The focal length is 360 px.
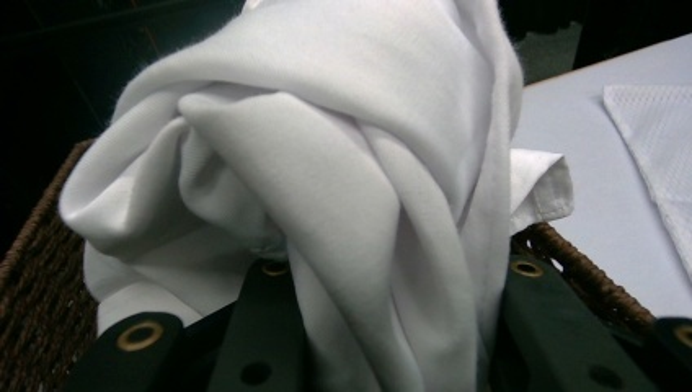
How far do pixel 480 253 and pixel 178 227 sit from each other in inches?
2.60

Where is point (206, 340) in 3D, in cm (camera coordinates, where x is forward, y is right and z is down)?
(7.0, -2.8, 2.9)

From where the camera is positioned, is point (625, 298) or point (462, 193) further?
point (625, 298)

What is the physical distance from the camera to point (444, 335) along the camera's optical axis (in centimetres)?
6.4

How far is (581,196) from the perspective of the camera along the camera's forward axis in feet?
1.053

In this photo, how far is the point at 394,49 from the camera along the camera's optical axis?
0.066 metres

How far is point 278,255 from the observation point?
82 millimetres

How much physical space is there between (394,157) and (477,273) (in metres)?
0.029

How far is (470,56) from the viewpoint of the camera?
0.239ft

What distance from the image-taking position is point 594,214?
30.5 centimetres

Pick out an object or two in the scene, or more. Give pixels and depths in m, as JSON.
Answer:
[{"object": "cloth", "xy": [327, 188], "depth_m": 0.059}]

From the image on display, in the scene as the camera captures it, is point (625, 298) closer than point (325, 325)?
No

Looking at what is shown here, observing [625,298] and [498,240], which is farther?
[625,298]

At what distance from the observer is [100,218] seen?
0.247 feet

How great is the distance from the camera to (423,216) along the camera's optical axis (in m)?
0.063

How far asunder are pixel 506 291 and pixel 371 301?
0.097ft

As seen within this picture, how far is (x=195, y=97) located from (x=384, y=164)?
0.037 meters

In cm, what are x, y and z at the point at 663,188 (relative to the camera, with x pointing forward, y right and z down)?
(31.0, 28.0, -0.7)
